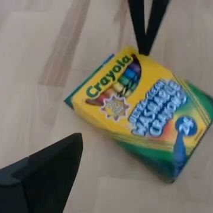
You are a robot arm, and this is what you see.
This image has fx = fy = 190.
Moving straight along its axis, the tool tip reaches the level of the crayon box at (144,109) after 4.1 cm.
